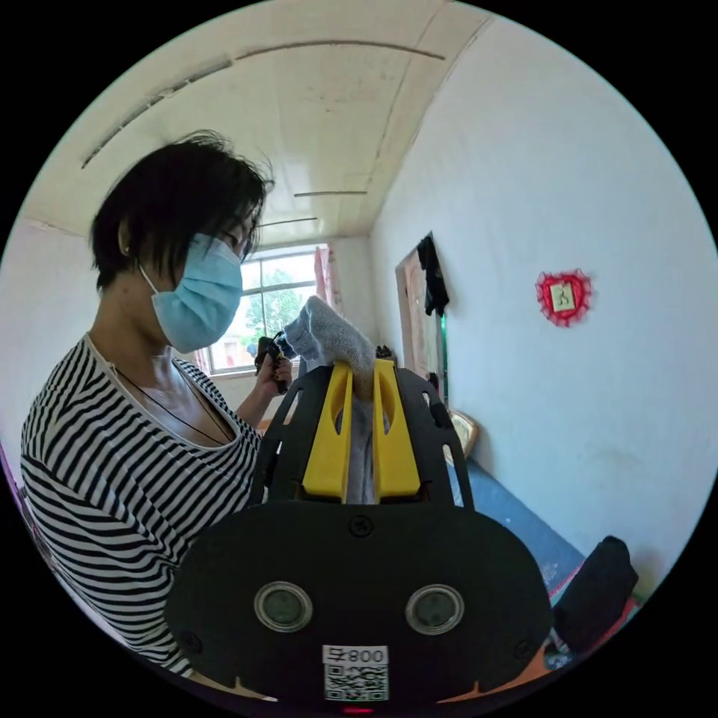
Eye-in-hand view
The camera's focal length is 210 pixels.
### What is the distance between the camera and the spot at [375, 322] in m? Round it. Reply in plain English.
4.4 m or so.

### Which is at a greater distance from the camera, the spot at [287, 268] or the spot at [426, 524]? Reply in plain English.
I think the spot at [287, 268].

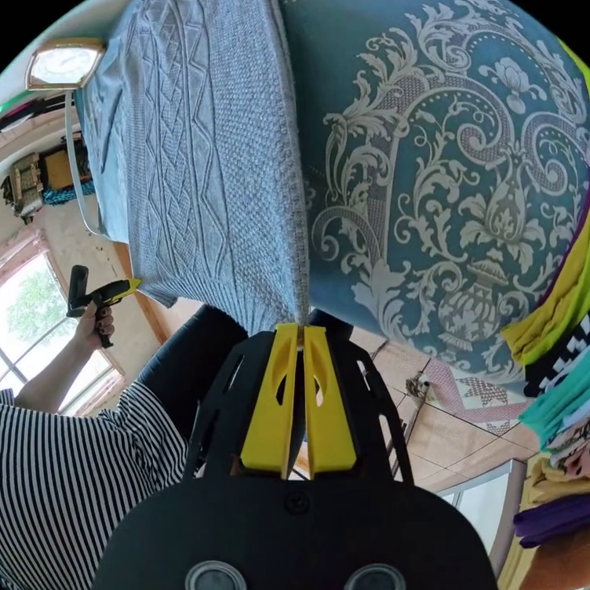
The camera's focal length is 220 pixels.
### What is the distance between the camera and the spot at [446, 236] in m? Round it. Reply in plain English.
0.2 m or so.

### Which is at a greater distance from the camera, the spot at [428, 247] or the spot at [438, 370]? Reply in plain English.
I think the spot at [438, 370].

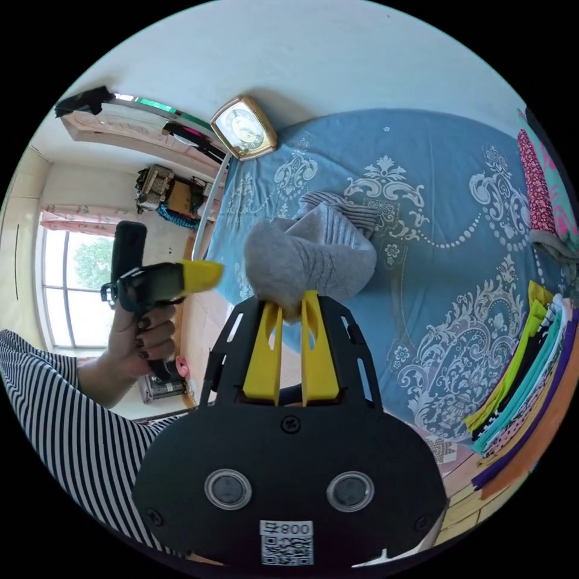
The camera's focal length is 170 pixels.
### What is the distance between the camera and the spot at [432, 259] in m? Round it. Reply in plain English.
0.4 m or so.

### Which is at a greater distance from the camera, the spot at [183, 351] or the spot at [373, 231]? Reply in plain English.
I think the spot at [183, 351].

